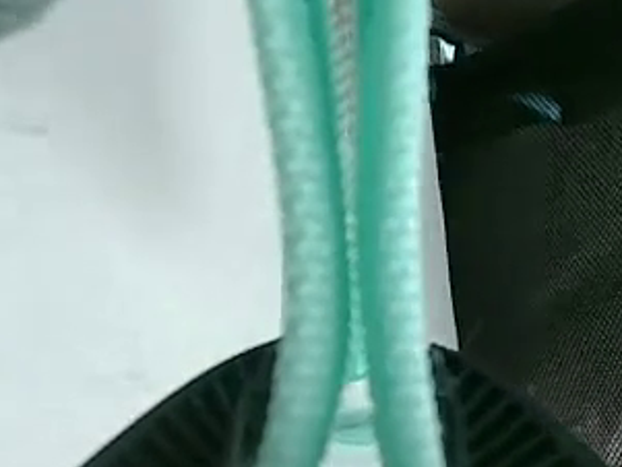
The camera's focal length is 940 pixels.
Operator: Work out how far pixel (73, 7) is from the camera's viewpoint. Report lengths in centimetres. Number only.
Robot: 43.5
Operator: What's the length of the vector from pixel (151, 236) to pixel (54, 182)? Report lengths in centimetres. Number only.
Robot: 5.4
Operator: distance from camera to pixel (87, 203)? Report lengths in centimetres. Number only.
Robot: 41.2
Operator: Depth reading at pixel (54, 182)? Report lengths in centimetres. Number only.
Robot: 40.2
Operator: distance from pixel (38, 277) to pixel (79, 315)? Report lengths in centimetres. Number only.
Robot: 2.3
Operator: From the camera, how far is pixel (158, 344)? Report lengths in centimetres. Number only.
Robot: 42.4
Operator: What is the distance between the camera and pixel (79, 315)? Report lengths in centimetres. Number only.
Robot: 39.4
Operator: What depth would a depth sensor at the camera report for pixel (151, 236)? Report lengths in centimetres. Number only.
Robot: 43.6
